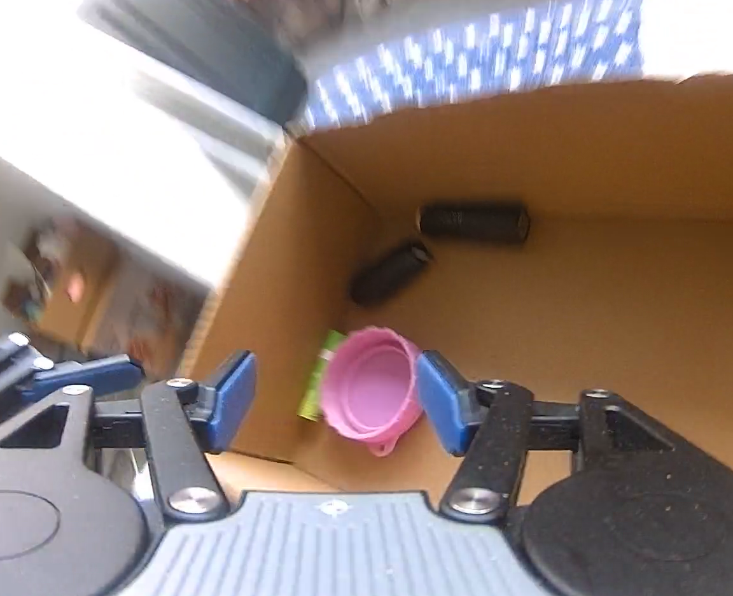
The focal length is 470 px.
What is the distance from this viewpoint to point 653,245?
25.3 centimetres

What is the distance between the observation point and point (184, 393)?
9.6cm

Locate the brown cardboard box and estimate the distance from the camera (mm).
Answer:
(582, 114), 209 mm

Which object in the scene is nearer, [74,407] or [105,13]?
[74,407]

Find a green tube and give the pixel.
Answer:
[317,376]

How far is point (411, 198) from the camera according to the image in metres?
0.350

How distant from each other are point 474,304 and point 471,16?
1.438 m

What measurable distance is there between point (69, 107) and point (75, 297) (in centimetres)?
49.5

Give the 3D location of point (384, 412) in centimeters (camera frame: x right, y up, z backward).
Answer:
(1.2, -7.6, -30.8)

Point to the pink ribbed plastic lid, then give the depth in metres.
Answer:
(370, 393), 0.320 metres

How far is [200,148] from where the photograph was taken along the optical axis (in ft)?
4.165

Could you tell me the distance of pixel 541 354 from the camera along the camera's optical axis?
0.271m

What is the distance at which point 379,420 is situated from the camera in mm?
307

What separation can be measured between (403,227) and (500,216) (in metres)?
0.093

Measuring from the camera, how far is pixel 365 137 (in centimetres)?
29.5

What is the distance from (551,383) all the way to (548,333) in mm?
31

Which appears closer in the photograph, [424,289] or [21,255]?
[424,289]

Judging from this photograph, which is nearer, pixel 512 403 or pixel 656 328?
pixel 512 403

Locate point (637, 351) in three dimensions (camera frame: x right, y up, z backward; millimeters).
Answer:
(153, -32, -236)

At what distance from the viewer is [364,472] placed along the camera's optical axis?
309 mm
